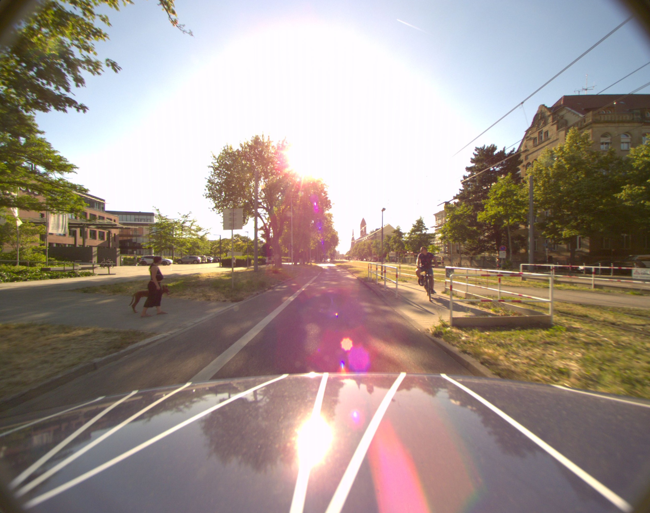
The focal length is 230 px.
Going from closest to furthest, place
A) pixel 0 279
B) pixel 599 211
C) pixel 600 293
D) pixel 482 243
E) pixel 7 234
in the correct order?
1. pixel 600 293
2. pixel 0 279
3. pixel 7 234
4. pixel 599 211
5. pixel 482 243

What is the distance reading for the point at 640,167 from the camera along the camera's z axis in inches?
648

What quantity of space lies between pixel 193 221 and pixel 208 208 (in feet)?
101

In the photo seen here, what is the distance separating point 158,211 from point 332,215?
40.8 metres

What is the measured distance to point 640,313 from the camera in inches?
234

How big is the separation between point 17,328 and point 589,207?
41019mm

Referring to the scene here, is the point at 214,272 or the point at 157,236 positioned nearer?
the point at 214,272

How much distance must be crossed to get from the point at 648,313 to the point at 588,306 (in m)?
1.05

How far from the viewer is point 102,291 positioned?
391 inches

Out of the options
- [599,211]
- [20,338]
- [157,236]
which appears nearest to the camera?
[20,338]

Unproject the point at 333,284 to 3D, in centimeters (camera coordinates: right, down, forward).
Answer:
(45, 162, 1454)

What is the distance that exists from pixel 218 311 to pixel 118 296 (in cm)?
491

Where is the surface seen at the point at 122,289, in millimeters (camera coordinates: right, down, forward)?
(-9389, 1393, 10487)

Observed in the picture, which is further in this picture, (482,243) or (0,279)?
(482,243)

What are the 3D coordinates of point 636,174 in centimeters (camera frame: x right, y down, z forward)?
(2478, -677, 1823)

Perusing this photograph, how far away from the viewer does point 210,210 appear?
27509mm

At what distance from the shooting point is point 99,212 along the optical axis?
55.8 meters

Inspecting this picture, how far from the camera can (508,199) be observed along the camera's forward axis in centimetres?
2428

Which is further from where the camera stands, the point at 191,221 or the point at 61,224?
the point at 191,221

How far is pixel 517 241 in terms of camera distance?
32834mm

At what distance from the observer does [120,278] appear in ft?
49.8

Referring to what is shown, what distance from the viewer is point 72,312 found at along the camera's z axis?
6.73 meters

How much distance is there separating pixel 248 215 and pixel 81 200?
1792 centimetres
